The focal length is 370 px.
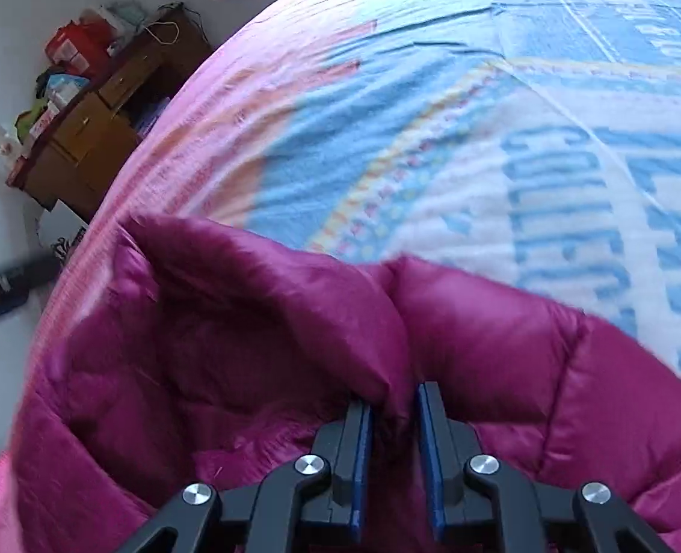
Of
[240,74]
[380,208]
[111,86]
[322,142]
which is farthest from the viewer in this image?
[111,86]

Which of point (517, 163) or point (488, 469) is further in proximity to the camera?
point (517, 163)

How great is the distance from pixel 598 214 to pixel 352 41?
1.075 feet

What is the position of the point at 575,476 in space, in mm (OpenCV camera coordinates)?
(60, 53, 73)

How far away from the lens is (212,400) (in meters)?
0.15

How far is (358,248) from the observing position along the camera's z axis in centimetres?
17.9

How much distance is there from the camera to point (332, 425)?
93mm

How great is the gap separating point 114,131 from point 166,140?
1.26 m

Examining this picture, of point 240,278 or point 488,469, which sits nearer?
point 488,469

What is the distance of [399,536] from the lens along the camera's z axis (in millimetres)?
88

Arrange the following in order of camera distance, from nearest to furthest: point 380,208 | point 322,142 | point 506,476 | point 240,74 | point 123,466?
point 506,476 < point 123,466 < point 380,208 < point 322,142 < point 240,74

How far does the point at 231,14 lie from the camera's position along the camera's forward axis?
155.6 cm

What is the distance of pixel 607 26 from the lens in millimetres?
188

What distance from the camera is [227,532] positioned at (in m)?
0.06

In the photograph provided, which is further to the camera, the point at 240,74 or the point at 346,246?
the point at 240,74

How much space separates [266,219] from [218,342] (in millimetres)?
96

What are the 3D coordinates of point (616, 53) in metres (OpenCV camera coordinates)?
(0.182, -0.160, 0.168)

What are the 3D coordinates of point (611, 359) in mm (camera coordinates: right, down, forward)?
(74, 23, 81)

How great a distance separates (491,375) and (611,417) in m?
0.04

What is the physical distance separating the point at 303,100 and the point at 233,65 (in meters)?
0.31

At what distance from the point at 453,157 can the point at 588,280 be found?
9.5cm

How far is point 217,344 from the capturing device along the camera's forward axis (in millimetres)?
151

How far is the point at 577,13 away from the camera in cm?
21.3
